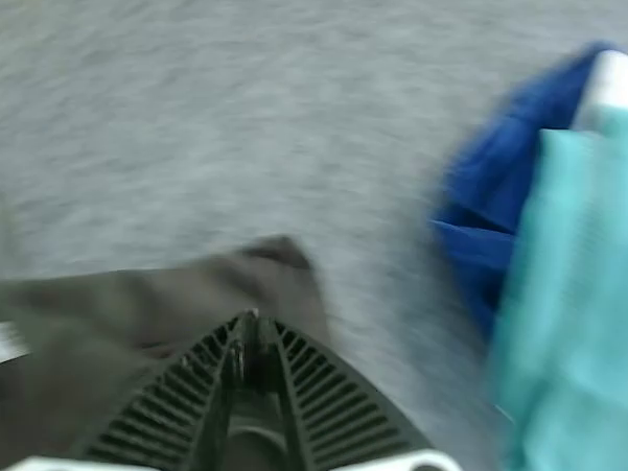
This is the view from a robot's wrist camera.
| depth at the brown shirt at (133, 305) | 7.9 inches |
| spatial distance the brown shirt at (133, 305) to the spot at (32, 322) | 1.6 inches |
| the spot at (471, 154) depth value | 9.2 inches |
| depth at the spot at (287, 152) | 10.0 inches |
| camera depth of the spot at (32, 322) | 7.7 inches |
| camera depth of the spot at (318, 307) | 8.6 inches |
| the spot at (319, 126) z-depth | 10.2 inches |
